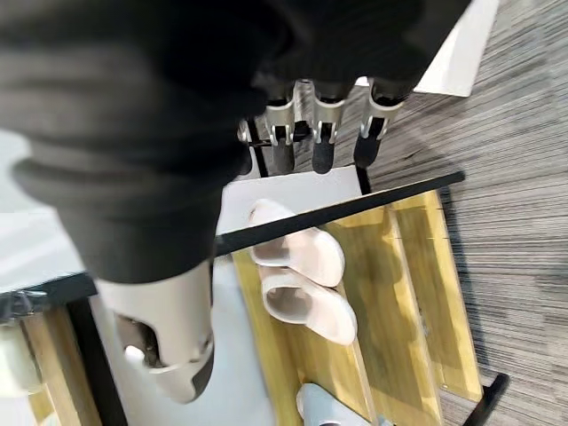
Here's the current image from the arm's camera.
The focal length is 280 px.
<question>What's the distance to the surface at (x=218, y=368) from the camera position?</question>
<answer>57.4 cm.</answer>
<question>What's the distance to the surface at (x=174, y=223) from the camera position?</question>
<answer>5.5 cm.</answer>
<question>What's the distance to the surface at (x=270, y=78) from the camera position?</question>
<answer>7.1 cm.</answer>
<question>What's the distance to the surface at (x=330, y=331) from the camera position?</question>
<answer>44.5 cm.</answer>
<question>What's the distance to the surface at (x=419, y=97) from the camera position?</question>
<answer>70.8 cm.</answer>
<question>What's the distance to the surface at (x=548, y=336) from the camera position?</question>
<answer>60.0 cm.</answer>
